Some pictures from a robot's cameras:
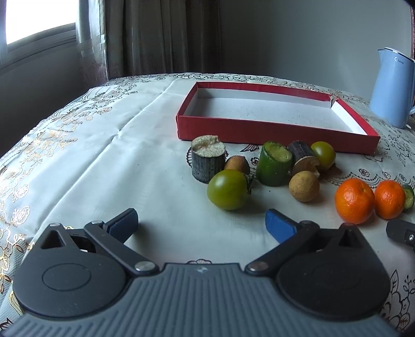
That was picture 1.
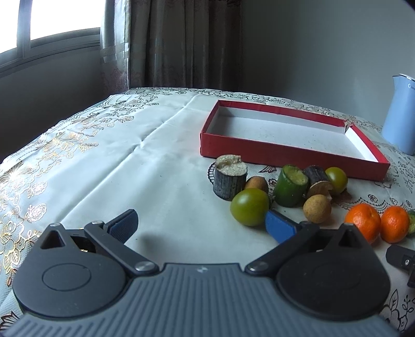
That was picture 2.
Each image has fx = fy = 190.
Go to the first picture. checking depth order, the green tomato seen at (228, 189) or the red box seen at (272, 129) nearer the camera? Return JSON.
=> {"value": "green tomato"}
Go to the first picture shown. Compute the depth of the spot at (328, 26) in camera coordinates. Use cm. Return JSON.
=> {"value_cm": 68.9}
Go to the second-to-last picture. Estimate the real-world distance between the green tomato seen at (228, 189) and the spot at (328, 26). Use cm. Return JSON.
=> {"value_cm": 117.3}
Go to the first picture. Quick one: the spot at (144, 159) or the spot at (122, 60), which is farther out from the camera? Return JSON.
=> {"value": "spot at (122, 60)"}
